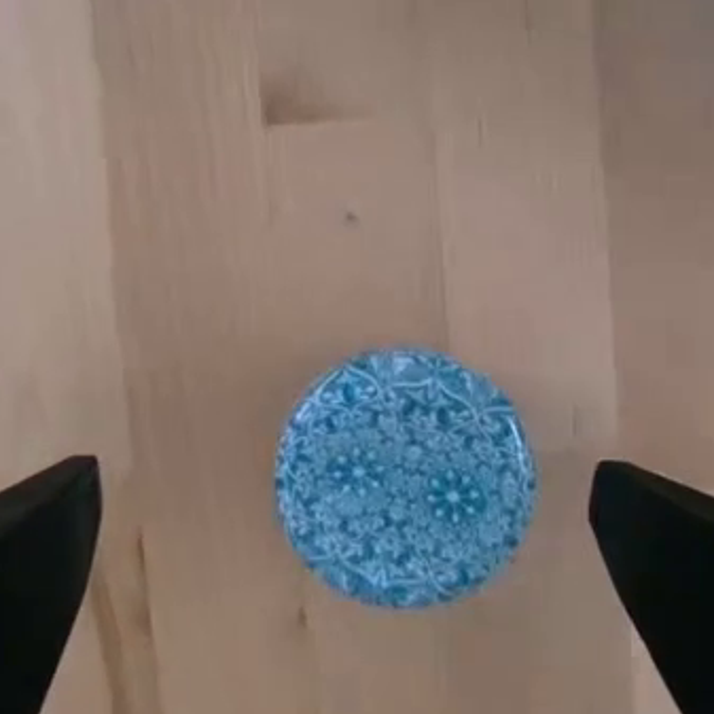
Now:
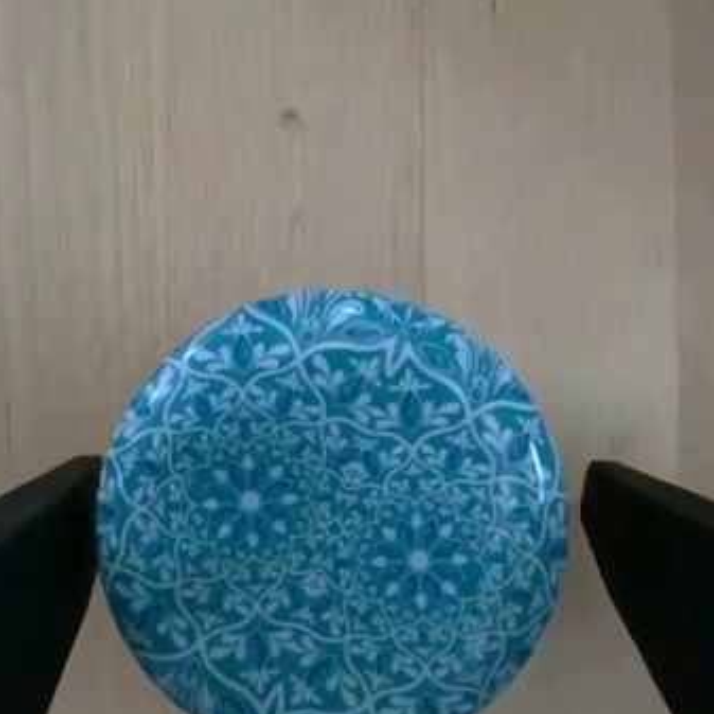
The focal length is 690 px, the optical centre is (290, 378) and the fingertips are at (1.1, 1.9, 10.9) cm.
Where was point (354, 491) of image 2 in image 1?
[415, 462]
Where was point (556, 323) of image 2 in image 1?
[532, 337]
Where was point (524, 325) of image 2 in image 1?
[512, 336]
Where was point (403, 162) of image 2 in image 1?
[426, 240]
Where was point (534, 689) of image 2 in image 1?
[522, 559]
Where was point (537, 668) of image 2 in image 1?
[522, 549]
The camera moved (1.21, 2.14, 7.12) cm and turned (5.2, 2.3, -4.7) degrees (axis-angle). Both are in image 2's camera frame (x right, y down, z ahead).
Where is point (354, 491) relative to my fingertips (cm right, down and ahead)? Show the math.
Same point in image 1: (415, 462)
Lens distortion: small
Without the rotation = (415, 462) rotated by (-5.2, -2.3, 4.7) degrees = (378, 535)
Disparity in y = 535 − 491 = 44 px
Pixels from centre = 535 − 378 = 157 px
Depth = (focal length × move down − pixels from centre × move ahead) ÷ disparity = (690 × 2.14 − 157 × 7.12) ÷ 44 = (1476.6 − 1117.84) ÷ 44 = 358.76 ÷ 44 = 8.2 cm
Right of the camera = (x − centre x) × depth ÷ focal length = (354 − 290) × 8.2 ÷ 690 = 0.8 cm
Down from the camera = (y − centre y) × depth ÷ focal length = (491 − 378) × 8.2 ÷ 690 = 1.3 cm
From the fingertips = (right, down, depth) − fingertips = (0.8, 1.3, 8.2) − (1.1, 1.9, 10.9) = (-0.3, -0.6, -2.7) cm
Between the fingers? maybe
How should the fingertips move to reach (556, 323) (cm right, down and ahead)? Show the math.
Same point in image 1: (532, 337)
Lens distortion: small
Without the rotation = (532, 337) rotated by (-5.2, -2.3, 4.7) degrees = (501, 418)
Disparity in y = 418 − 323 = 95 px
Pixels from centre = 418 − 378 = 40 px
Depth = (focal length × move down − pixels from centre × move ahead) ÷ disparity = (690 × 2.14 − 40 × 7.12) ÷ 95 = (1476.6 − 284.8) ÷ 95 = 1191.8 ÷ 95 = 12.5 cm
Right of the camera = (x − centre x) × depth ÷ focal length = (556 − 290) × 12.5 ÷ 690 = 4.8 cm
Down from the camera = (y − centre y) × depth ÷ focal length = (323 − 378) × 12.5 ÷ 690 = -1.0 cm
From the fingertips = (right, down, depth) − fingertips = (4.8, -1.0, 12.5) − (1.1, 1.9, 10.9) = (3.7, -2.9, 1.6) cm
Between the fingers? no
